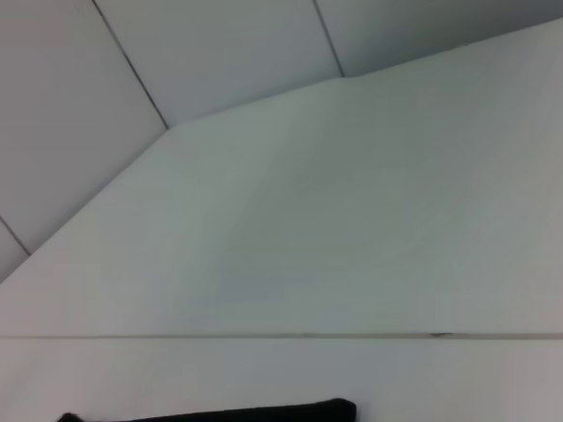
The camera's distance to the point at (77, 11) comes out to 103.3 cm.
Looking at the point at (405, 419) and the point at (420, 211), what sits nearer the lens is the point at (405, 419).
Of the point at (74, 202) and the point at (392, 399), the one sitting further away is the point at (74, 202).
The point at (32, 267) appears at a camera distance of 88.1 cm.
